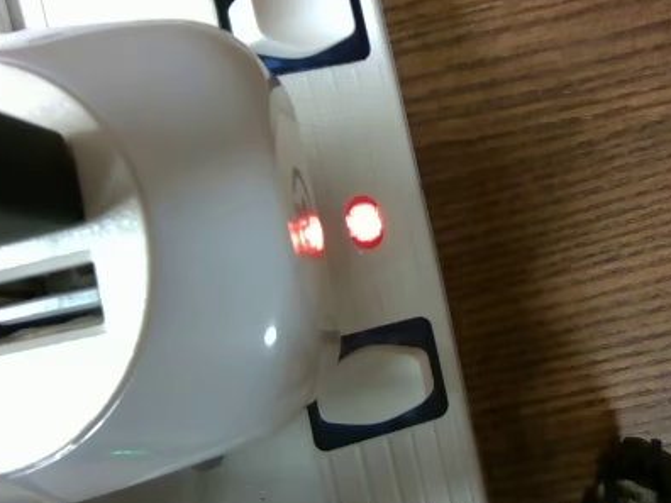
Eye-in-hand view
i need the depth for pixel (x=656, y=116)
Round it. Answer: 0.09 meters
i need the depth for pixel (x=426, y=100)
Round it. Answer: 0.10 meters
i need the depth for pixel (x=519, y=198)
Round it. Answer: 0.10 meters
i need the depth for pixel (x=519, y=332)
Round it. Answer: 0.10 meters
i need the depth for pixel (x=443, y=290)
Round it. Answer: 0.08 meters
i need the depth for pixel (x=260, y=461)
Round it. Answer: 0.08 meters
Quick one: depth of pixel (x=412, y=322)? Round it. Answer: 0.08 meters
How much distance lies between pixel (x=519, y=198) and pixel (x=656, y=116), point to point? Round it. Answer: 0.03 meters
